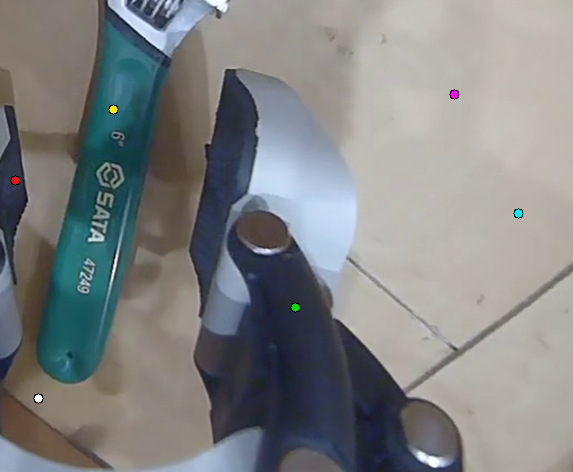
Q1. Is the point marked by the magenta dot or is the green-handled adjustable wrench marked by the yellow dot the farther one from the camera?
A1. the point marked by the magenta dot

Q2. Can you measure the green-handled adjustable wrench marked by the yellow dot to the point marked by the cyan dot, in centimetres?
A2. 11.4 centimeters

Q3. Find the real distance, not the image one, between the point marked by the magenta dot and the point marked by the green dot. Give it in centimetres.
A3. 9.2 centimeters

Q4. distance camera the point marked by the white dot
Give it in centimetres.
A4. 17.6 centimeters

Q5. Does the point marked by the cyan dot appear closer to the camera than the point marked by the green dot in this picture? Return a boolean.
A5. false

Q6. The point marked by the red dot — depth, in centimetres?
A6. 10.0 centimeters

